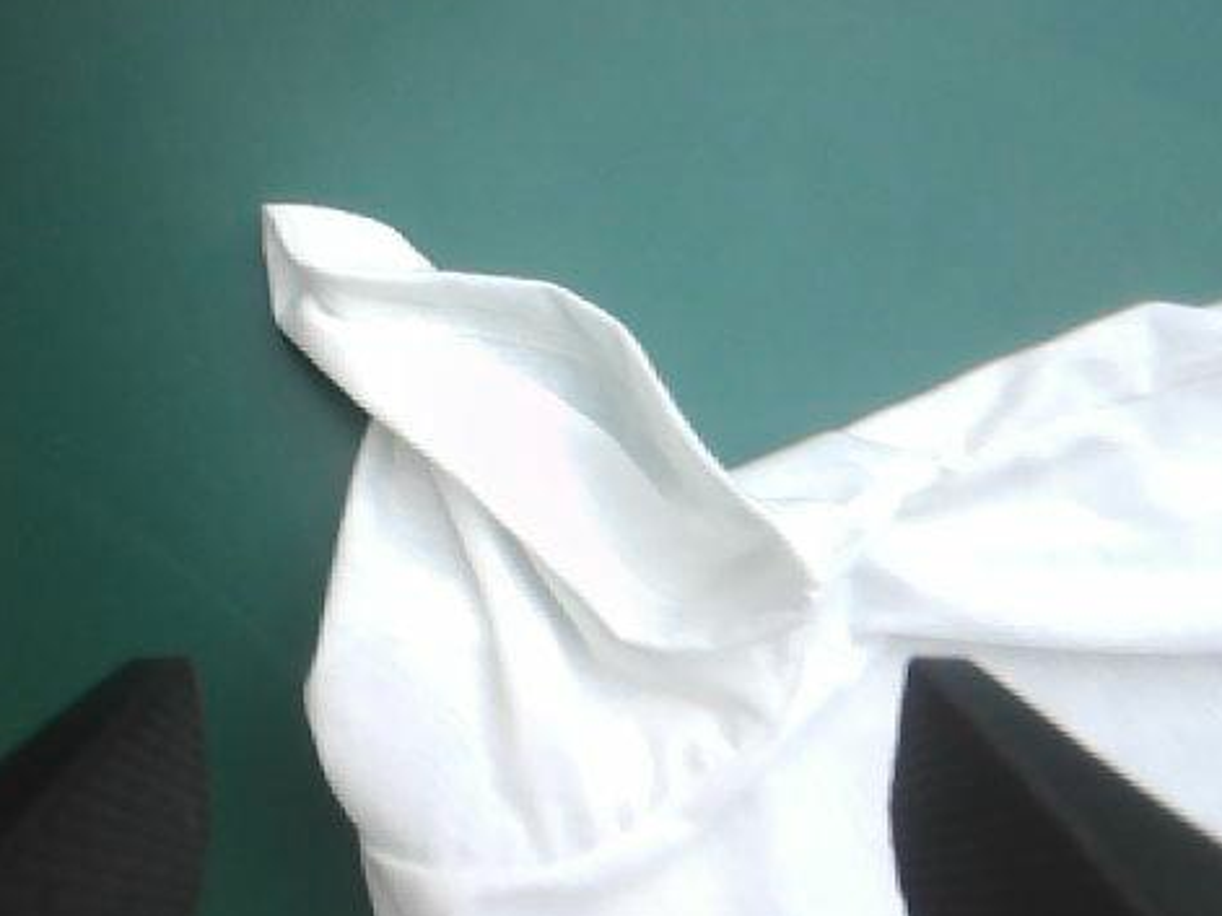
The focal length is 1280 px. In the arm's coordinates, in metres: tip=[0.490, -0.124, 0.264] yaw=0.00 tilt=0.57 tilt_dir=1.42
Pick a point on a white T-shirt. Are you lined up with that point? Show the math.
White T-shirt: at (605, 675)
Going straight down, the gripper lands at: (488, 708)
Offset right in the picture ≈ 0.027 m
Offset up in the picture ≈ 0.006 m
Picture right, in the arm's axes = (cos(yaw), sin(yaw)) = (cos(0.00), sin(0.00)) = (1.000, 0.000)
Picture up, in the arm's axes = (-sin(yaw), cos(yaw)) = (0.000, 1.000)
Move = offset right · picture right + offset up · picture up = 0.027 · (1.000, 0.000) + 0.006 · (0.000, 1.000) = (0.027, 0.006) m
Goal = tip + move = (0.490, -0.124) + (0.027, 0.006) = (0.517, -0.118) m
Distance to move = √(0.027² + 0.006²) = 0.028 m
Lined up (within 0.02 m)? 0.028 ≥ 0.02, so no
